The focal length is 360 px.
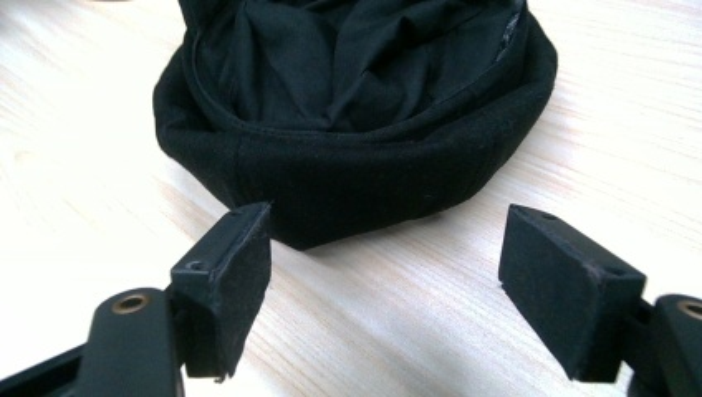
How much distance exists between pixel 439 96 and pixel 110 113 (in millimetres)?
205

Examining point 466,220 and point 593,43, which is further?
point 593,43

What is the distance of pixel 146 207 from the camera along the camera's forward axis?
0.182 meters

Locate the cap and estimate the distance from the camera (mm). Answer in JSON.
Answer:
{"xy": [356, 176], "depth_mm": 126}

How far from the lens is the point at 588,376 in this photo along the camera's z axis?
0.227 ft

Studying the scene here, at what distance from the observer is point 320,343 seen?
137 millimetres

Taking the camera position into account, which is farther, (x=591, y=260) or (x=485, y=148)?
(x=485, y=148)

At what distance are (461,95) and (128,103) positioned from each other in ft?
0.687

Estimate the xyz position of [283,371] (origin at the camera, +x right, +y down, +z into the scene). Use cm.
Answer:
(-2.5, 6.4, 13.2)

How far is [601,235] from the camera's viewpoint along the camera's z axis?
0.496 feet

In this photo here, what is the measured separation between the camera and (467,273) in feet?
0.483

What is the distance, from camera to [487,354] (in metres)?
0.129

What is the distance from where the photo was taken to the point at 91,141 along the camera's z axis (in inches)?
8.46

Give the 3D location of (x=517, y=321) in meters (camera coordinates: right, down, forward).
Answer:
(0.063, 0.047, 0.135)

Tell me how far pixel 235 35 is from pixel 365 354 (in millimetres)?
163

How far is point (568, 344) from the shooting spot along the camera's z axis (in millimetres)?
72

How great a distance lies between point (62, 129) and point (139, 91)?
5.1cm
